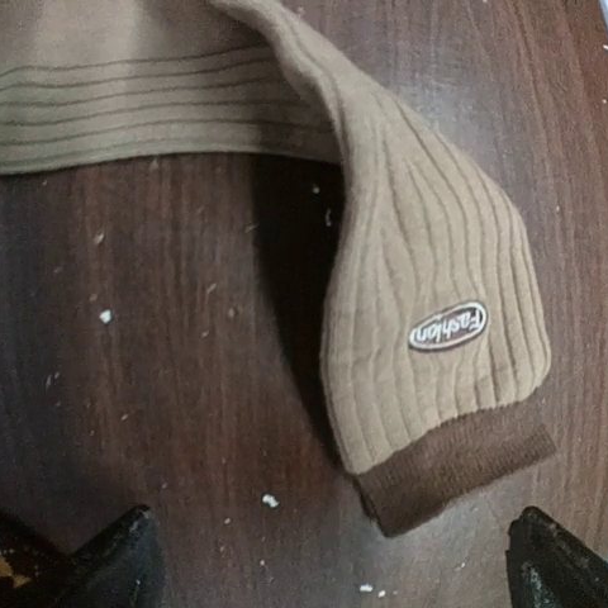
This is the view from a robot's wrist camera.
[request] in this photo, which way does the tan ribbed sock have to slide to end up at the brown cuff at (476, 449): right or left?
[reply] right
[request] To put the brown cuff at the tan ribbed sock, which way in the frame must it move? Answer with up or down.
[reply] up
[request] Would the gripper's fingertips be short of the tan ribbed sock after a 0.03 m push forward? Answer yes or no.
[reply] Yes
